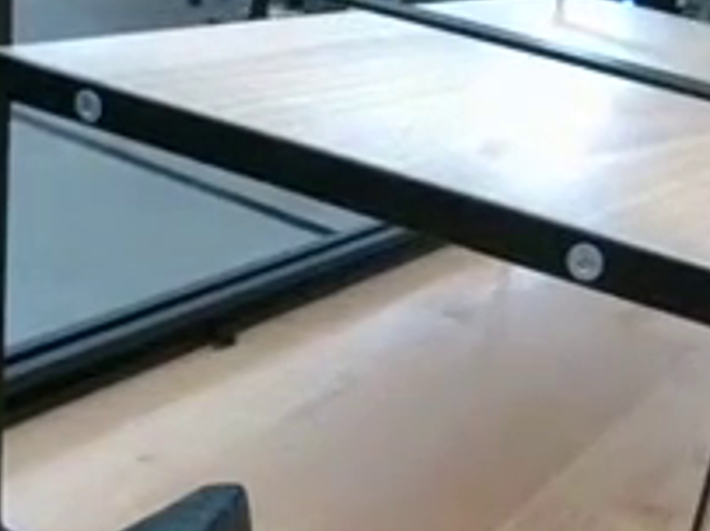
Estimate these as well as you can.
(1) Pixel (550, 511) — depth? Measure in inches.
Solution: 15.4 in.
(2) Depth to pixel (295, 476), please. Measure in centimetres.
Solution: 39.7 cm.
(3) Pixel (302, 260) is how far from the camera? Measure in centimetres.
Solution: 54.4 cm.
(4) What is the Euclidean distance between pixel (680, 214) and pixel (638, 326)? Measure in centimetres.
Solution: 33.4 cm.
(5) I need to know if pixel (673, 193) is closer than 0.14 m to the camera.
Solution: Nope.
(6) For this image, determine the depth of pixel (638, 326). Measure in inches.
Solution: 22.1 in.
